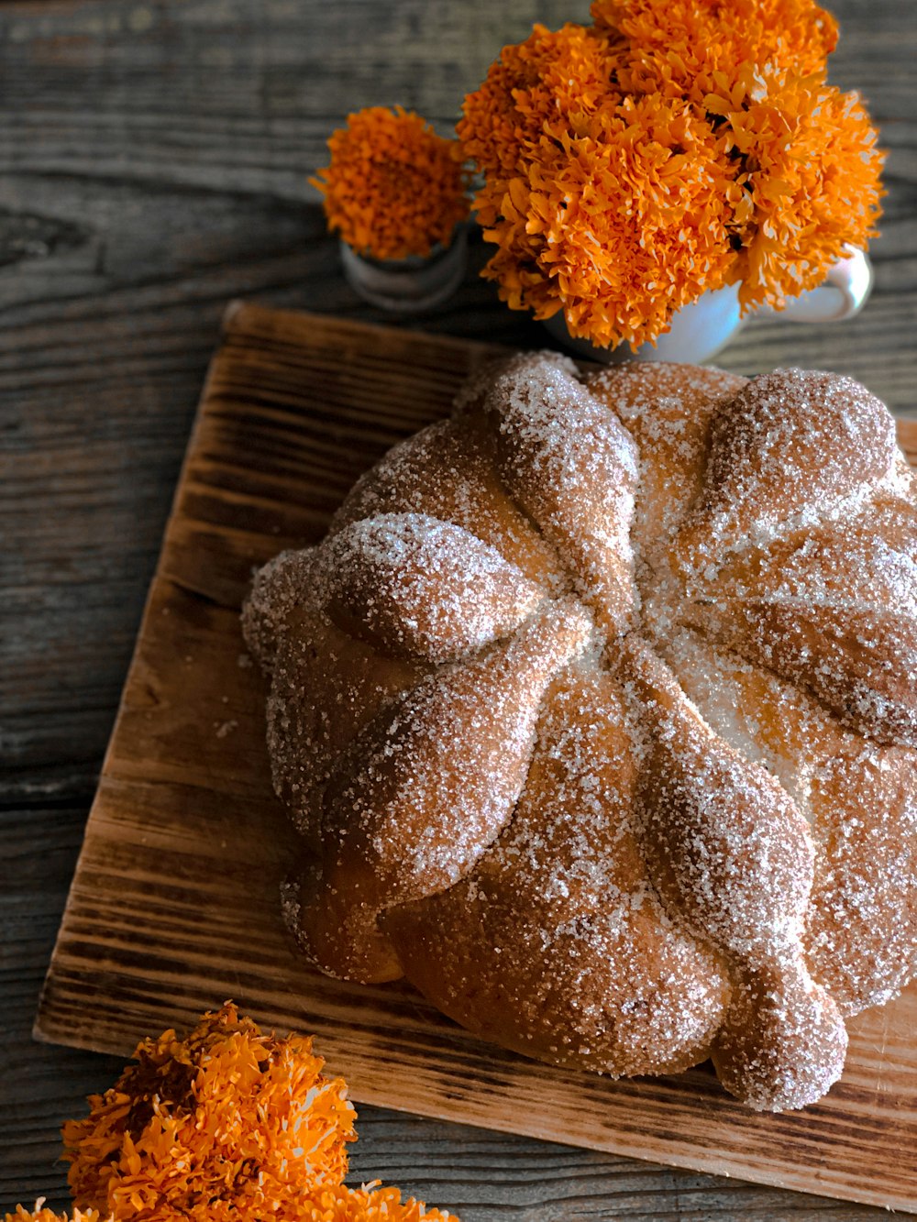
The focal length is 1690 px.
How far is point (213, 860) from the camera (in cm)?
60.1
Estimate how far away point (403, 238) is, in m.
0.614
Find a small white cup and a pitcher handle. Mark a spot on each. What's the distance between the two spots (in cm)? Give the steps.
Small white cup: pixel (728, 319), depth ≈ 60.3 cm
Pitcher handle: pixel (835, 292), depth ≈ 60.0 cm
Difference in the image plane ≈ 3.9 cm
Depth difference = 60.3 - 60.0 = 0.3 cm
Total distance = √(difference in the image plane² + depth difference²) = √(3.9² + 0.3²) = 3.9 cm
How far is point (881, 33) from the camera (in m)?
0.692
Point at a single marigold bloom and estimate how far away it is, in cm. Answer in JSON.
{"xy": [392, 184], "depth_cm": 61.1}
